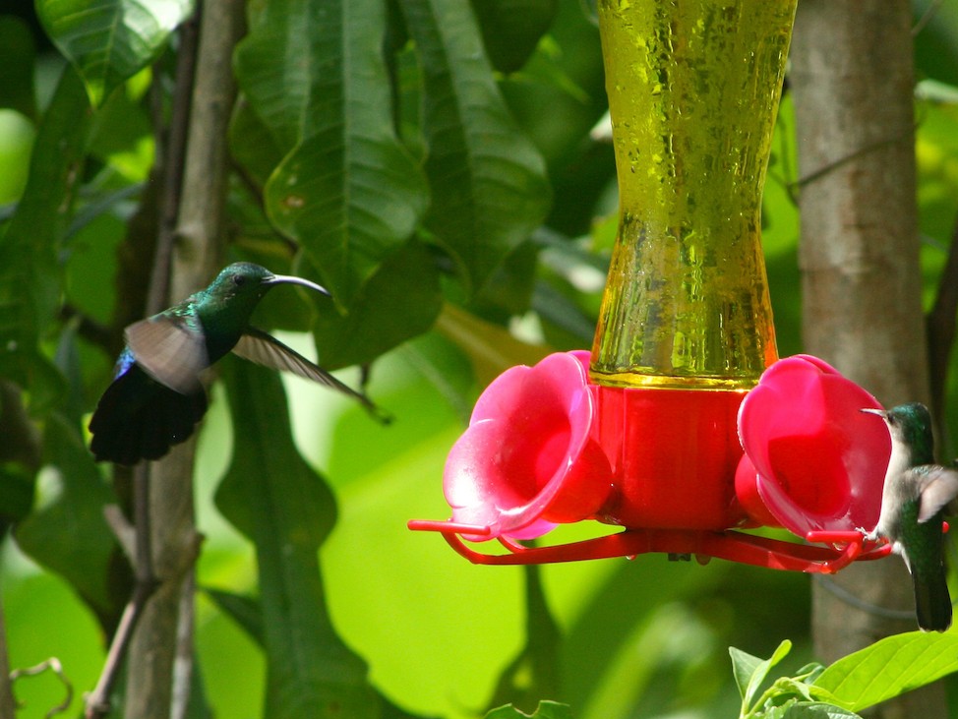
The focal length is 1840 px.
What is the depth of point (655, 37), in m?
0.553
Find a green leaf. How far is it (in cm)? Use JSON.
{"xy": [294, 587], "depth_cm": 66.8}
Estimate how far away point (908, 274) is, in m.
0.619
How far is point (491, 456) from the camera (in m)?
0.548
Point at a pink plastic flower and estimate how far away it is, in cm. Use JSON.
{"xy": [527, 452], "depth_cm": 55.6}
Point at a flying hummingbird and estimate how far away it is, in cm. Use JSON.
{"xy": [182, 363], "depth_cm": 56.2}
